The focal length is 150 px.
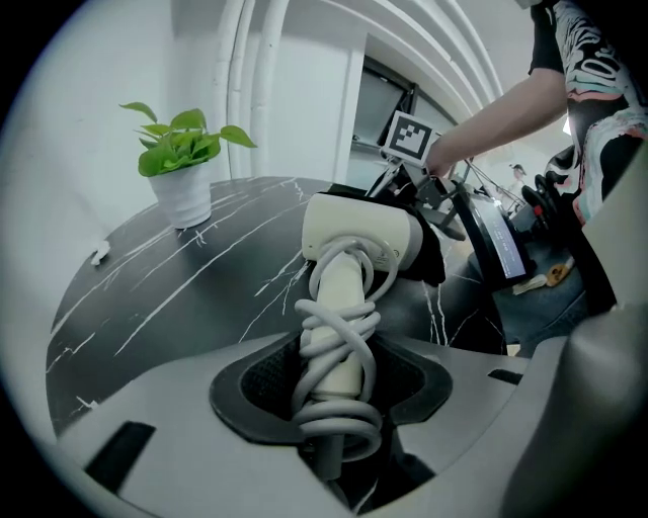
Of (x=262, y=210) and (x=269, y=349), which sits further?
(x=262, y=210)

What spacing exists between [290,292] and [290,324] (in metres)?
0.03

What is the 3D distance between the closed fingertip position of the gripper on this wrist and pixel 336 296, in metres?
0.03

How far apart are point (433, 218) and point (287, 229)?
4.371ft

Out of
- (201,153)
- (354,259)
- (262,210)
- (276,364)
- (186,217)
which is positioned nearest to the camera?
(276,364)

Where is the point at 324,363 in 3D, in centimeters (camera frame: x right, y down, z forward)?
(-0.1, 6.3, 8.2)

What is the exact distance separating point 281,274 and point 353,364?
0.11 meters

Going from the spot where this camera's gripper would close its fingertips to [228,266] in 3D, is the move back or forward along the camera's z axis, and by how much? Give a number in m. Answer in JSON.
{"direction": "forward", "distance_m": 0.047}

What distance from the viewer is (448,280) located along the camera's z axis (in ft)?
0.59

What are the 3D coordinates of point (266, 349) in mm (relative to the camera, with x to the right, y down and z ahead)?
(-33, 50, 75)

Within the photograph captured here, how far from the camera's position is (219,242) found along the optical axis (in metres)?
0.19

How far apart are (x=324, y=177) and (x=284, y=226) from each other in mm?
981

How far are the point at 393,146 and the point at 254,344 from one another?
0.909 feet

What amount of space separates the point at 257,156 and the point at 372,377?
0.85 m

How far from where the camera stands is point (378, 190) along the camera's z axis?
24.5 centimetres

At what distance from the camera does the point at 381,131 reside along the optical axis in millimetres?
1404

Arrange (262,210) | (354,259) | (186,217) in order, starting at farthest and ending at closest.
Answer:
1. (262,210)
2. (186,217)
3. (354,259)

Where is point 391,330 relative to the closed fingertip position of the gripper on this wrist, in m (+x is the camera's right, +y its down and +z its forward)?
(0.050, 0.010, 0.013)

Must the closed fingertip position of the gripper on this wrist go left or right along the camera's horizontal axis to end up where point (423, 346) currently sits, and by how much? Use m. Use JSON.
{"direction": "right", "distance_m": 0.048}

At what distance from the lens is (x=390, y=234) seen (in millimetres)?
137

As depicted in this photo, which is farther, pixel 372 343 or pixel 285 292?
pixel 285 292

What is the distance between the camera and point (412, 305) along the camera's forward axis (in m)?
0.14

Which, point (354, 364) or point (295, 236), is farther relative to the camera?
point (295, 236)

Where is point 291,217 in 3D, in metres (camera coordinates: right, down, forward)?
(-0.063, -0.077, 0.268)

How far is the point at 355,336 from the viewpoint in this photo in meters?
0.09

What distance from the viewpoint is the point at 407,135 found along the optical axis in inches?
6.58

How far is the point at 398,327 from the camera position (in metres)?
0.12
